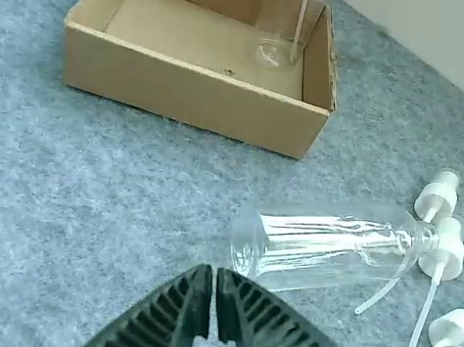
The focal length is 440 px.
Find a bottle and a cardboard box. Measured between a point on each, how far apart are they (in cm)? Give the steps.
Bottle: pixel (348, 252), depth ≈ 24.6 cm
Cardboard box: pixel (162, 34), depth ≈ 32.0 cm
Gap across the image ≈ 18.9 cm
Depth gap = 32.0 - 24.6 = 7.4 cm
Distance = √(gap across the image² + depth gap²) = √(18.9² + 7.4²) = 20.3 cm
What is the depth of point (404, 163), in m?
0.318
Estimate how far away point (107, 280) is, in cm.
19.4
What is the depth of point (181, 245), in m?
0.217
